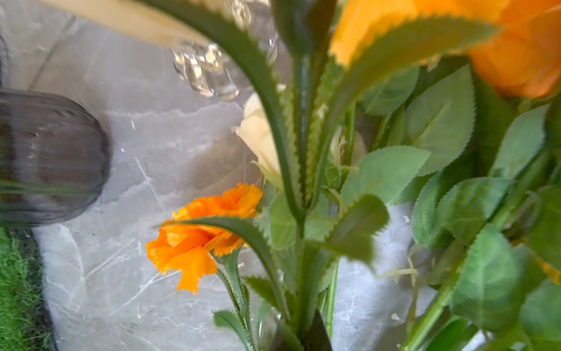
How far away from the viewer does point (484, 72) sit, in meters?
Looks like 0.138 m.
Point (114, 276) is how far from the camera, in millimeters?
I'd say 250 mm.
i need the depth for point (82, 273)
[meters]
About 0.261 m from the camera.
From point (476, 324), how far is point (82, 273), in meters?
approx 0.309 m
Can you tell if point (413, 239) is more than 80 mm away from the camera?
yes
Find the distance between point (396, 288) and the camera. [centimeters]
The depth is 17.8 cm.
